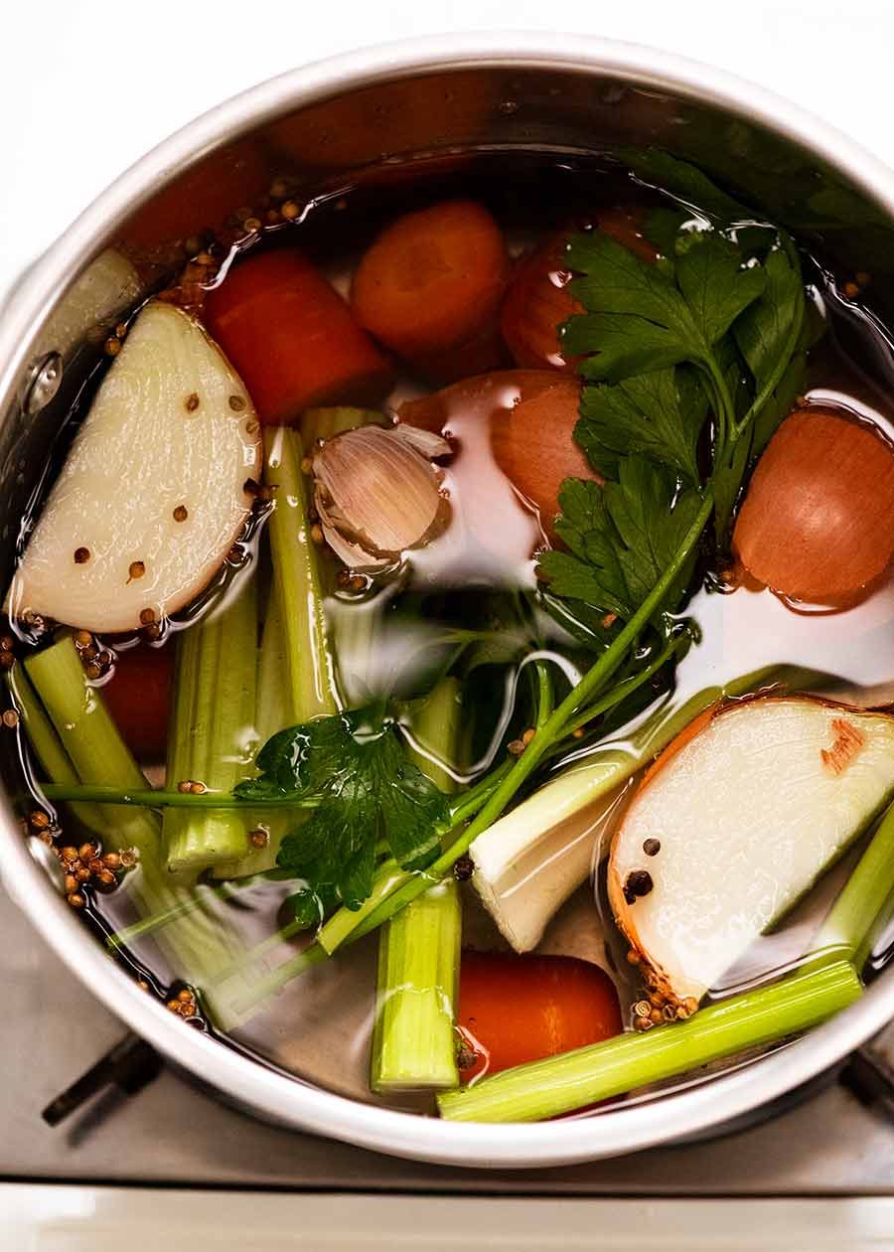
> Length of the straight line joining the orange carrot piece @ x=293, y=338 and the unpeeled garlic clove @ x=378, y=492?
1) 16 cm
2) 4 cm
3) 2 cm
4) 8 cm
2)
> I'd like the distance from the camera to the onion wedge @ x=147, y=485.
1) 42 cm
2) 25 cm
1)
> what's the real distance the onion wedge @ x=147, y=485 to the parsley sprig @ x=349, y=804
1) 9 cm
2) 5 cm
3) 15 cm
4) 28 cm
1)
> Range to the parsley sprig @ x=349, y=804?
1) 40 cm
2) 25 cm
1)
> What is the true 3D distance from the surface at x=218, y=14 to the surface at x=223, y=958?
1) 80 cm
2) 149 cm
3) 43 cm
4) 23 cm
4)
